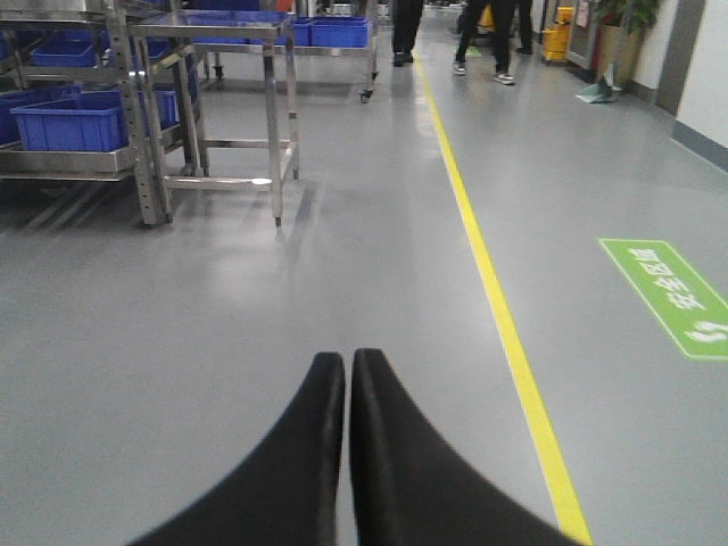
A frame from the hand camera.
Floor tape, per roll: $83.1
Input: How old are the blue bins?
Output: I can't tell the age of the blue bins from a photo.
Input: How far off is pixel (193, 251) from whoever took this picture?
Output: about 2.12 metres
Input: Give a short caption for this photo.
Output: A grey floor stretches past metal racks towards people standing in the background.
Input: Which object lies further away from the lens, pixel (79, 204) or the shelf near (131, 115)?
Output: pixel (79, 204)
Input: How far back from the lens is pixel (240, 236)?
Output: about 2.25 metres
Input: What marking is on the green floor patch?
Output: White writing or symbols
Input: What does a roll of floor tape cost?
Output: A roll of floor tape costs $83.1.
